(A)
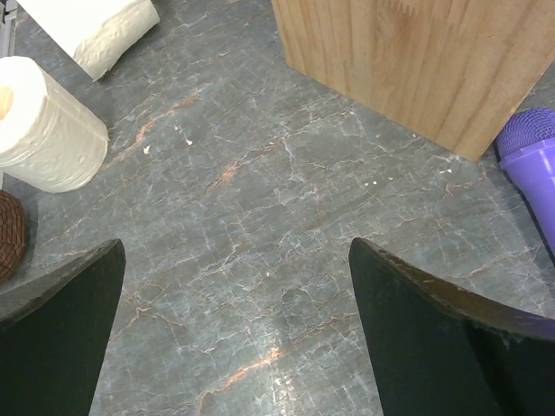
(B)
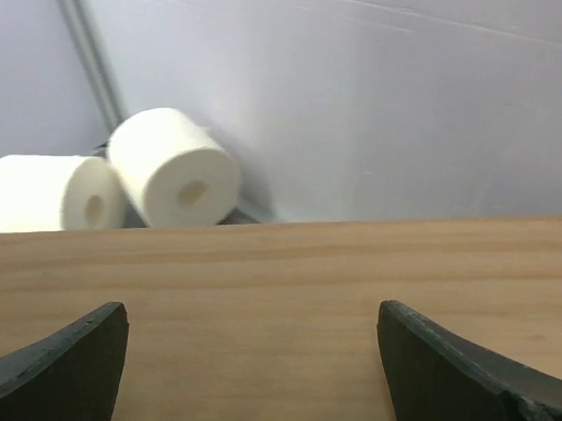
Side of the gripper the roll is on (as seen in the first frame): left
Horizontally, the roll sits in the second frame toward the left.
